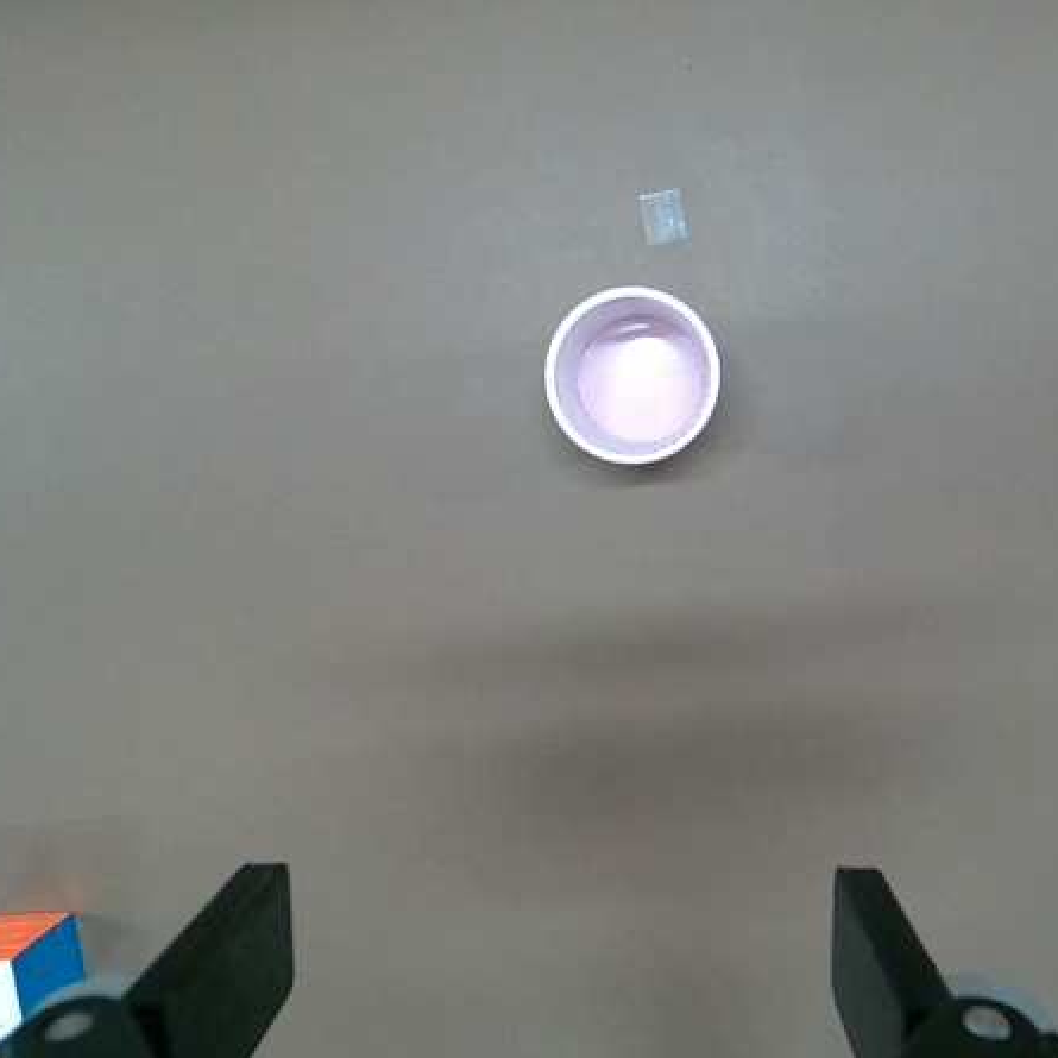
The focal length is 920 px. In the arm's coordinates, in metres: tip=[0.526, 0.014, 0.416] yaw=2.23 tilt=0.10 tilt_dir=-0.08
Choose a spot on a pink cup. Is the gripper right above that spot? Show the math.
Pink cup: pixel (633, 376)
Spot straight below the gripper: (652, 530)
Error right in the picture ≈ -0.009 m
Error up in the picture ≈ 0.096 m
Picture right, in the arm's axes = (cos(yaw), sin(yaw)) = (cos(2.23), sin(2.23)) = (-0.612, 0.790)
Picture up, in the arm's axes = (-sin(yaw), cos(yaw)) = (-0.790, -0.612)
Move = error right · picture right + error up · picture up = -0.009 · (-0.612, 0.790) + 0.096 · (-0.790, -0.612) = (-0.070, -0.066) m
Target = tip + move = (0.526, 0.014) + (-0.070, -0.066) = (0.456, -0.052) m
Distance to move = √((-0.070)² + (-0.066)²) = 0.096 m
Lined up (within 0.02 m)? 0.096 ≥ 0.02, so no
